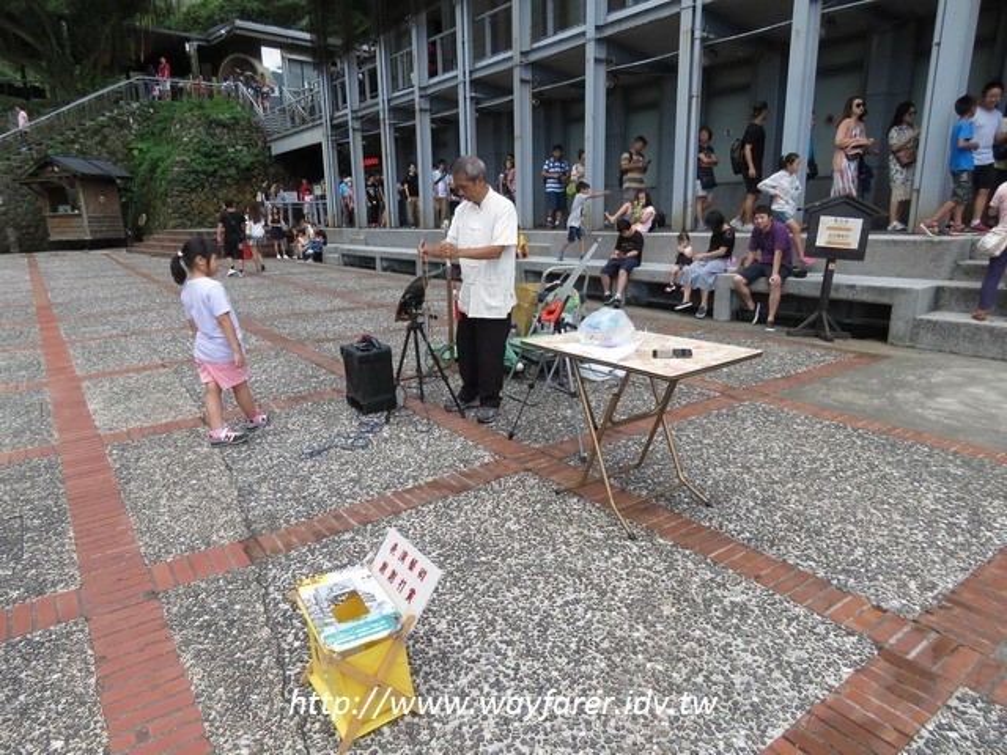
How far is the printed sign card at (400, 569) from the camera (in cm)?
212.5
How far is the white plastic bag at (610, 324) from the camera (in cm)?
326.2
